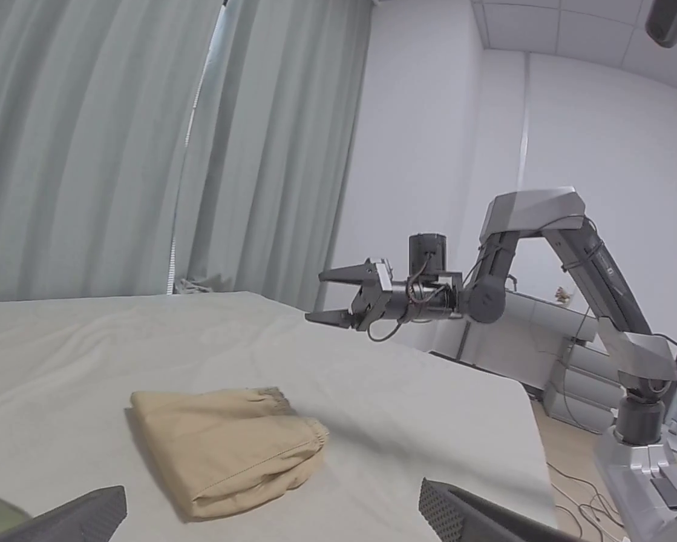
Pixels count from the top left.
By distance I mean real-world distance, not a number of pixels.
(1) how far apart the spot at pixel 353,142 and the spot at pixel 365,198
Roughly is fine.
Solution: 46cm
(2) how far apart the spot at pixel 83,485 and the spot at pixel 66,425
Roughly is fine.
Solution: 12cm
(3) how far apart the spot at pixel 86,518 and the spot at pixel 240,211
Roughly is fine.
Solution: 165cm
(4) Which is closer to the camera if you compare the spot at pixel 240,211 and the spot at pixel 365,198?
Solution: The spot at pixel 240,211
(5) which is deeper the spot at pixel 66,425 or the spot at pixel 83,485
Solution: The spot at pixel 66,425
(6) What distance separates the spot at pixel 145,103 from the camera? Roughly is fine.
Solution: 103cm
